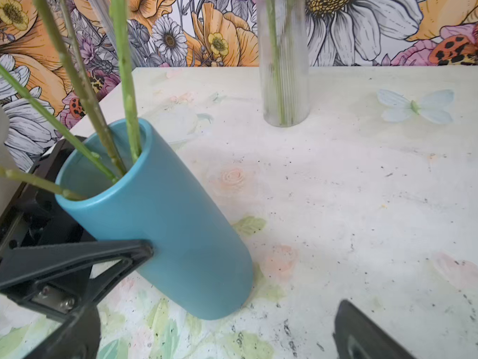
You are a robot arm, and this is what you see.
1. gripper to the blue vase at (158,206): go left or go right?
From what I can see, left.
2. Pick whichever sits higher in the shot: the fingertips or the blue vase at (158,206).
In the shot, the blue vase at (158,206) appears higher than the fingertips.
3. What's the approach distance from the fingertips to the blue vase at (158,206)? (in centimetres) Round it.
Approx. 6 centimetres.
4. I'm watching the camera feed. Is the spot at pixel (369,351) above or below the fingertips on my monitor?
The spot at pixel (369,351) appears below the fingertips in the photo.
